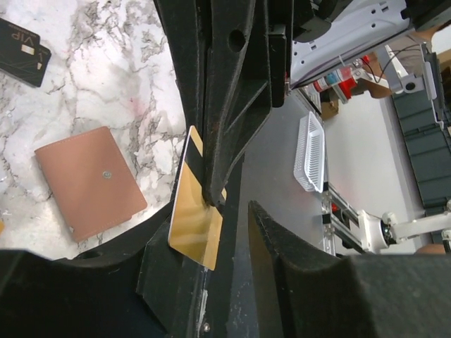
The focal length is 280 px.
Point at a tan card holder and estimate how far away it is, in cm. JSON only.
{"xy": [97, 193], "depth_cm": 29.3}
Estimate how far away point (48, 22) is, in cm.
33.8
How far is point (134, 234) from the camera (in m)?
0.093
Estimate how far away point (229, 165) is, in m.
0.158
